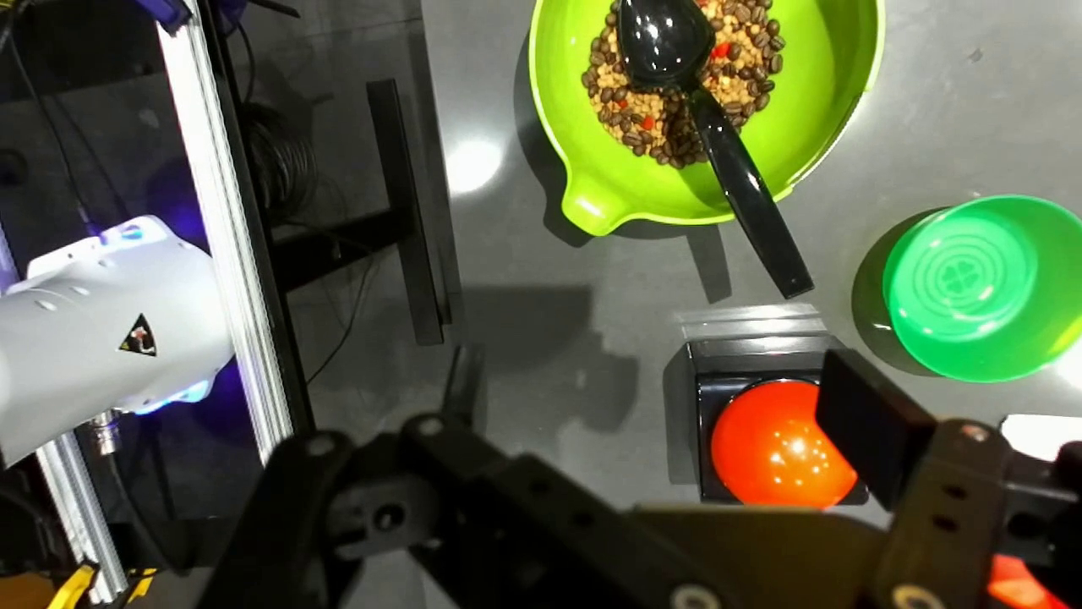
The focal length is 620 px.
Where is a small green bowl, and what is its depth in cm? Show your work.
Location: (971, 288)
Opposite edges: (981, 198), (981, 382)
Size in the image = 382 - 198 = 184 px
True size ≈ 11.9 cm
Depth = focal length × true size / size in the image = 620 × 11.9 / 184 = 40.1 cm
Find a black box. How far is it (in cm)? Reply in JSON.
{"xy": [707, 405], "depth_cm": 39.8}
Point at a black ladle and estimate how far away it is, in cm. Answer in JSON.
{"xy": [745, 191], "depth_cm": 34.6}
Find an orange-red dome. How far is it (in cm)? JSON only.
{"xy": [781, 444], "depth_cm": 36.5}
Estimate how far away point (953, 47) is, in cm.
39.7
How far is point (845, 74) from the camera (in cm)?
36.0
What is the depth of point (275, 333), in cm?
60.4
